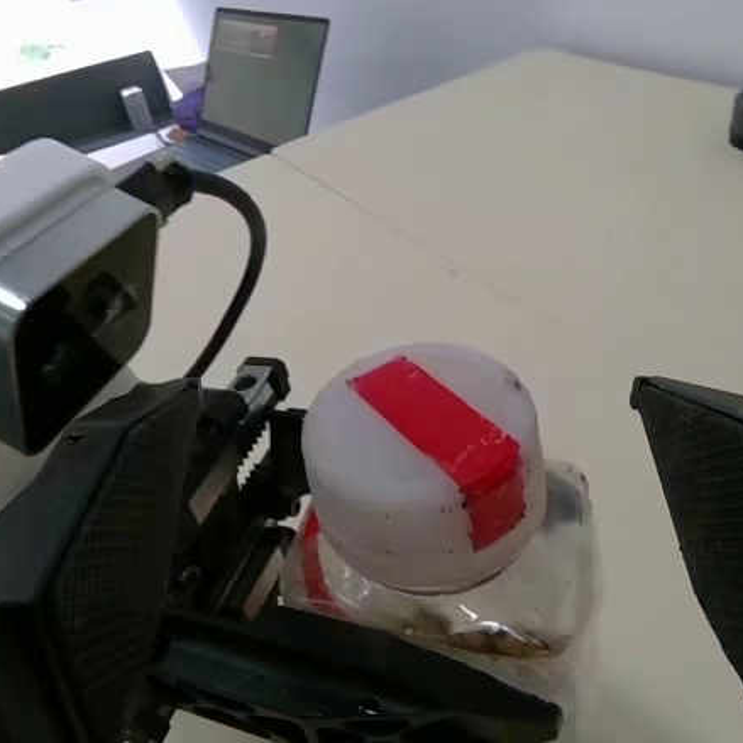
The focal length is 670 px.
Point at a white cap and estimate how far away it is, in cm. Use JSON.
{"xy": [423, 457], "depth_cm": 9.3}
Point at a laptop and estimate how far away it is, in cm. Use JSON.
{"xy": [261, 73], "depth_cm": 94.9}
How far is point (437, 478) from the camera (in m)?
0.09
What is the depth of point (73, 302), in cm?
11.5
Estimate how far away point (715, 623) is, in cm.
8.2
